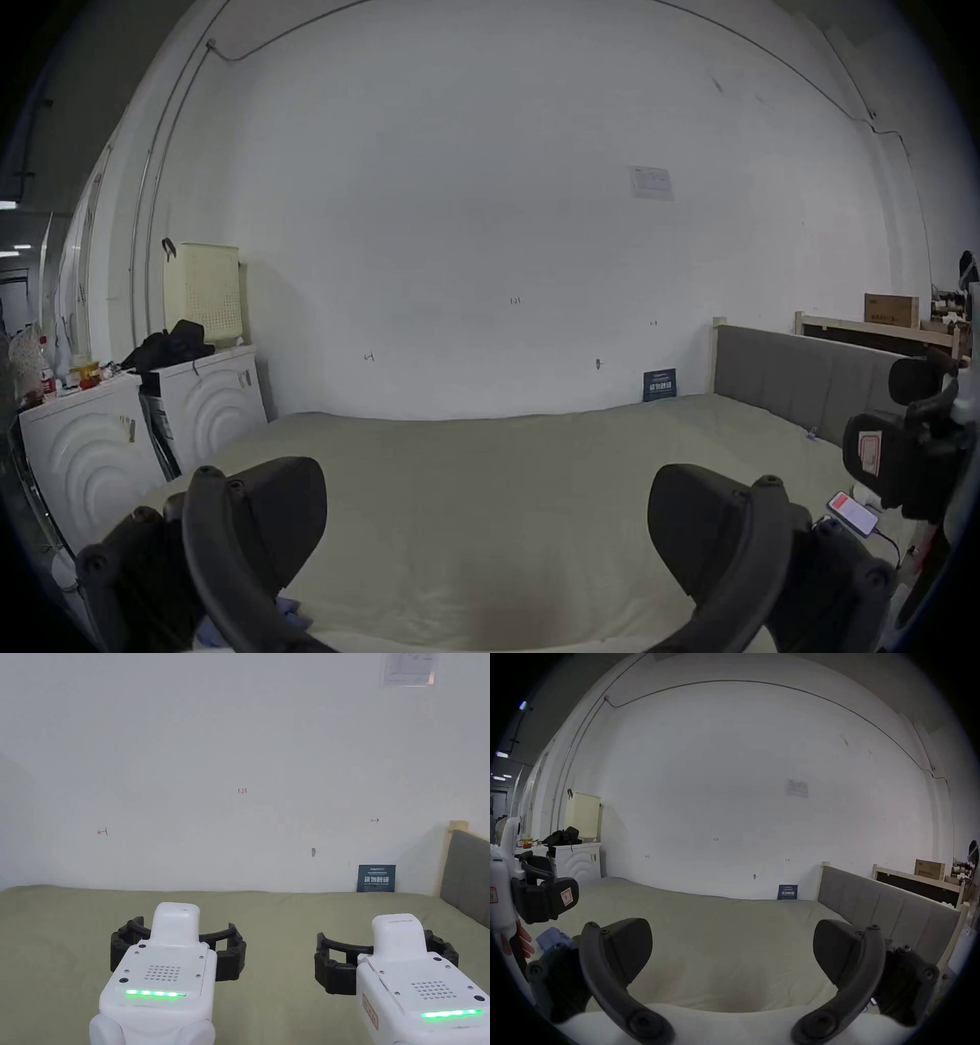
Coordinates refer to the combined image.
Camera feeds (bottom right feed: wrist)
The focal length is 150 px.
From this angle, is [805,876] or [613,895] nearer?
[613,895]

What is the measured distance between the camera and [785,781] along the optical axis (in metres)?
1.125

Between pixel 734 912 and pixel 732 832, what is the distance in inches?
23.71

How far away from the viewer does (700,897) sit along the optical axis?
3.446 ft

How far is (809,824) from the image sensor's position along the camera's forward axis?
1.141 meters

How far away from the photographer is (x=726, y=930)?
0.653 meters

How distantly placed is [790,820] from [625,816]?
5.101ft

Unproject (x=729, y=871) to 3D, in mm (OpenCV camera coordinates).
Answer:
(-48, 180, 1165)

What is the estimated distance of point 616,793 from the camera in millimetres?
1146

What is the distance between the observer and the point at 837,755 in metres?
1.096

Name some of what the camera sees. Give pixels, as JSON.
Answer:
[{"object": "crumpled blue cloth", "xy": [552, 938]}]

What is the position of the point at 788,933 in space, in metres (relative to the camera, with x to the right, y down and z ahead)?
(0.277, 0.429, 0.635)

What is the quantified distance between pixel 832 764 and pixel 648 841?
6.422ft

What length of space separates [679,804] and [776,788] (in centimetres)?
84.0

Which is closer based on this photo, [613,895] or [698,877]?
[613,895]

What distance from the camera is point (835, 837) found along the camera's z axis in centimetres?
114.3

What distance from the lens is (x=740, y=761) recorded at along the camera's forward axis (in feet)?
3.676
